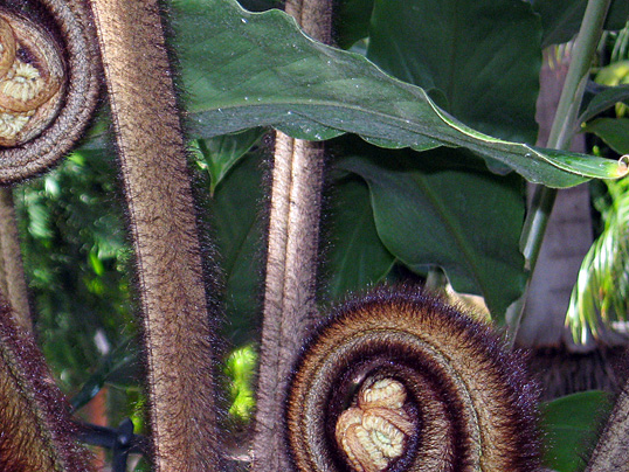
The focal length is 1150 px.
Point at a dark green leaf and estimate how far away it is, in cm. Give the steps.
Pixel: (324, 94)
Edges: (173, 44), (622, 174)
Span in pixels = √((622 - 173)² + (174 - 44)²) = 467 px
Physical span ≈ 22.4 cm
Distance from the camera = focal length · physical span / span in pixels = 1150 · 22.4 / 467 = 55.2 cm
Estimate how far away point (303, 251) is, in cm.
59.1
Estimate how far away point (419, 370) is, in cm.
53.1
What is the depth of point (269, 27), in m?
0.54
